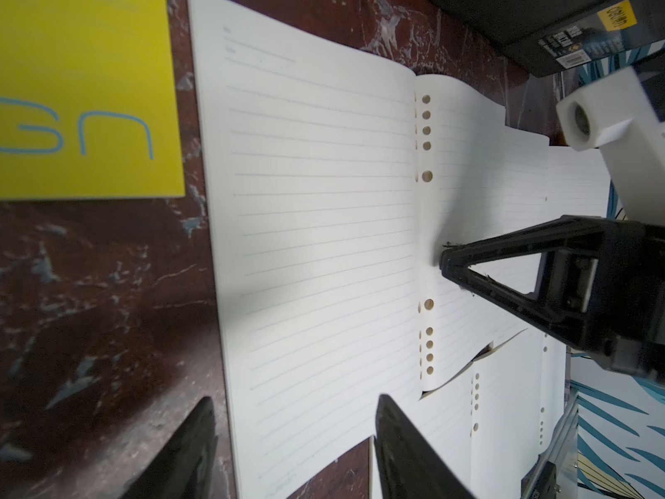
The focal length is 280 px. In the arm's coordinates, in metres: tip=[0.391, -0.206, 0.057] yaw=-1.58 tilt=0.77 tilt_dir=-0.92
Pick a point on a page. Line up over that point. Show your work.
Page: at (308, 106)
Going straight down, the gripper lands at: (244, 367)
Offset right in the picture ≈ 0.034 m
Offset up in the picture ≈ 0.114 m
Picture right, in the arm's axes = (cos(yaw), sin(yaw)) = (cos(-1.58), sin(-1.58)) = (-0.009, -1.000)
Picture up, in the arm's axes = (-sin(yaw), cos(yaw)) = (1.000, -0.009)
Move = offset right × picture right + offset up × picture up = 0.034 × (-0.009, -1.000) + 0.114 × (1.000, -0.009) = (0.114, -0.035) m
Goal = tip + move = (0.391, -0.206) + (0.114, -0.035) = (0.505, -0.241) m
Length of the move = √(0.114² + (-0.035)²) = 0.119 m
Lined up to begin with (within 0.02 m)? 0.119 ≥ 0.02, so no
